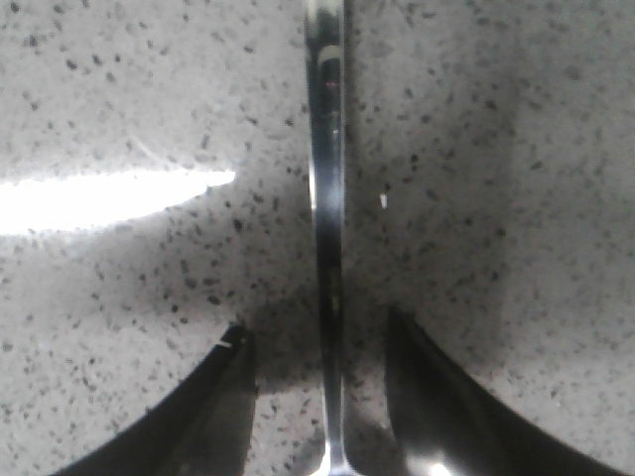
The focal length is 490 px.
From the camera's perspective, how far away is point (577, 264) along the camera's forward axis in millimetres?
124

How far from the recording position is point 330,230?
11.7 cm

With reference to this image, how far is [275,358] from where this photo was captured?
12.9cm

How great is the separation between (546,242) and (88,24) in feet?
0.377

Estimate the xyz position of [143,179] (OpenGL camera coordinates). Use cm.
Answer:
(-3.9, 1.1, -11.2)

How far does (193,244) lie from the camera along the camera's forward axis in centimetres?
11.7

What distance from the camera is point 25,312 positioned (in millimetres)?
121

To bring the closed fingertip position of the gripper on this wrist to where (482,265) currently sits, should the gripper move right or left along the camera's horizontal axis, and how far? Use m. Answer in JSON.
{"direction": "right", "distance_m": 0.039}

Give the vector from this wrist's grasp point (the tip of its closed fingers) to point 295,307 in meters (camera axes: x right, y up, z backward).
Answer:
(-0.008, 0.011, -0.007)

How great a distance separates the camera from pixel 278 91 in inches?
4.22

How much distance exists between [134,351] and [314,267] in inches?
2.01

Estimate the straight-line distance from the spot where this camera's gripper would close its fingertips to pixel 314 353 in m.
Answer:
0.012

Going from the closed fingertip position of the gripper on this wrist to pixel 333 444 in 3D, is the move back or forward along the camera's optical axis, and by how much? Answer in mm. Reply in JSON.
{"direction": "forward", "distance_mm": 21}

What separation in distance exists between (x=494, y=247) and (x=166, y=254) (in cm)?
8.0

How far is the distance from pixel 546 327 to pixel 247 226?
8.2 cm

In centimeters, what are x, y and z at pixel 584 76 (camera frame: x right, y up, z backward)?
(6.0, 3.3, -10.9)

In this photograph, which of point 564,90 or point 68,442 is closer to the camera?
point 564,90

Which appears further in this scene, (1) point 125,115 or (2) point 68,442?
(2) point 68,442

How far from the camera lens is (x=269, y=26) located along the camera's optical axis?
0.103 m

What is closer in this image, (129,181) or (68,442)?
(129,181)

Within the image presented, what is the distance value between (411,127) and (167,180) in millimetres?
57

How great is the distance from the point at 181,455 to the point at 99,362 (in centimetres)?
7.1

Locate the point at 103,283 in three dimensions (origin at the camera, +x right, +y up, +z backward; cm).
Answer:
(-5.1, -1.4, -11.9)

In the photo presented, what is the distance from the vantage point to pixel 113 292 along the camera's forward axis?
0.120 metres

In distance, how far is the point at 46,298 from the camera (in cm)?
12.0
